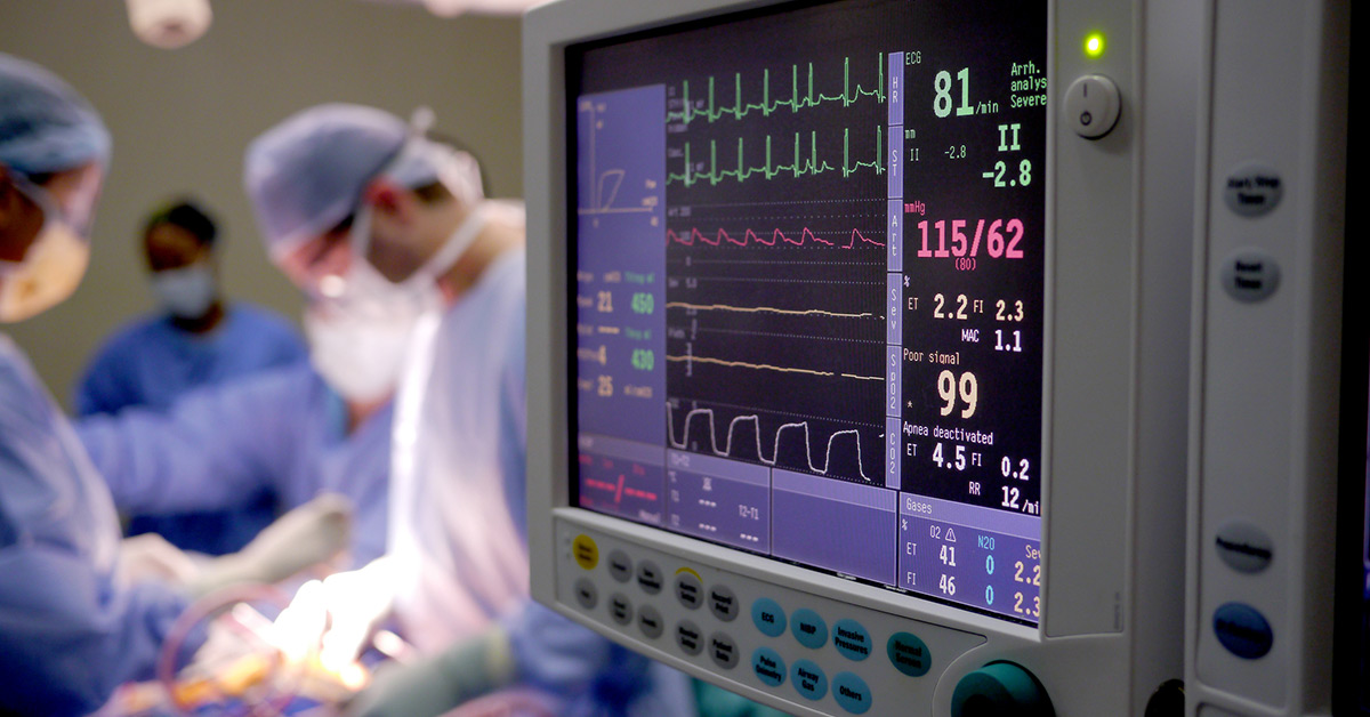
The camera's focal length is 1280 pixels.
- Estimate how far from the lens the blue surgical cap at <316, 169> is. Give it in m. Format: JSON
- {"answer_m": 1.67}
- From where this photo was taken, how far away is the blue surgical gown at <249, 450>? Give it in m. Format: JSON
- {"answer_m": 1.68}
